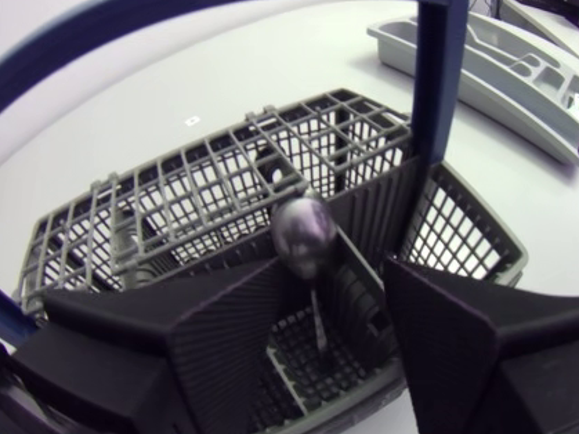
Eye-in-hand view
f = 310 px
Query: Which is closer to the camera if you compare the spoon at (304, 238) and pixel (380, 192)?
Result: That would be the spoon at (304, 238).
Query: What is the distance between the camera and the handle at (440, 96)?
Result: Roughly 10.6 centimetres.
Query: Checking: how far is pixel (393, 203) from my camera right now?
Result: Looks like 15.8 centimetres.
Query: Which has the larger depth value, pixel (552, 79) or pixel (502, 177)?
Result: It's pixel (552, 79).
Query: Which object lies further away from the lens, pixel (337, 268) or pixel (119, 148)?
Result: Pixel (119, 148) is farther.
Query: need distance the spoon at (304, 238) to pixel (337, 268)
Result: Approximately 2.8 centimetres.
